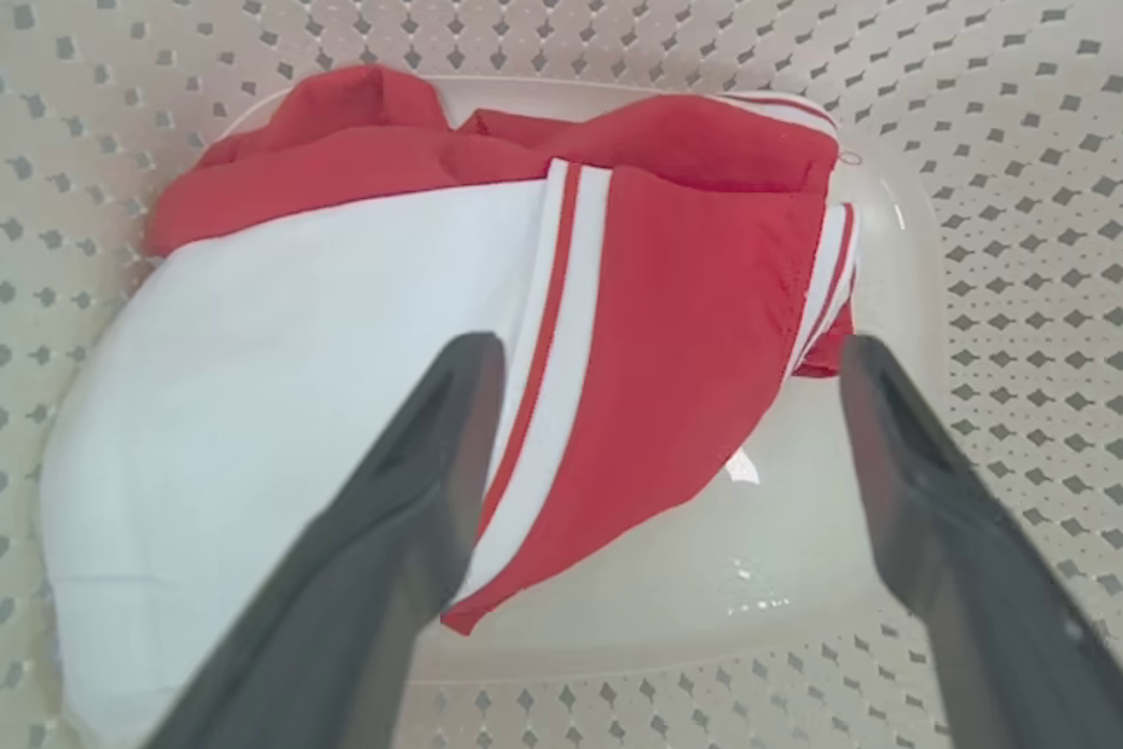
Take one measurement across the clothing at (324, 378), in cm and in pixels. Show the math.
Actual size ≈ 19.7 cm
Edges: (41, 479), (825, 201)
Size in the image = √((825 − 41)² + (479 − 201)²) = 832 px
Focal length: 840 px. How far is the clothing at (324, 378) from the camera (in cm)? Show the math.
Distance from the camera = focal length × actual size ÷ size in the image = 840 × 19.7 ÷ 832 = 19.9 cm
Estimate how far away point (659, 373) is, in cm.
20.8
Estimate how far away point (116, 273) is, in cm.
20.9
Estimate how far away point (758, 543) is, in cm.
28.7
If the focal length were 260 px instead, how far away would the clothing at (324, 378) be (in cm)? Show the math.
Distance from the camera = focal length × actual size ÷ size in the image = 260 × 19.7 ÷ 832 = 6.2 cm
